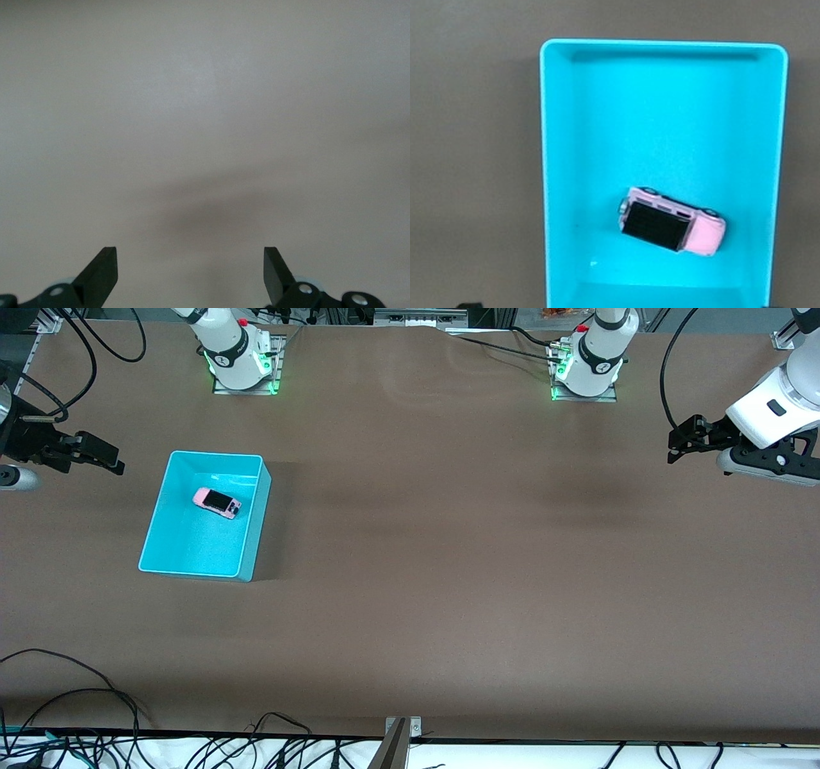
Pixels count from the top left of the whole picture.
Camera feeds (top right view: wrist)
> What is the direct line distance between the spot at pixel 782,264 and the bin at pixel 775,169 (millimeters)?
167mm
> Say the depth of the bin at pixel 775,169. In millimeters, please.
453mm
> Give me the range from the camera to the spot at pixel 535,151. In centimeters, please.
57.4cm
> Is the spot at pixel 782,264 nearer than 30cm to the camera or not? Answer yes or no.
No
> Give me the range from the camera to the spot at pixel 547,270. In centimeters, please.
50.6cm
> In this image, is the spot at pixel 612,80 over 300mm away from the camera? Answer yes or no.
Yes
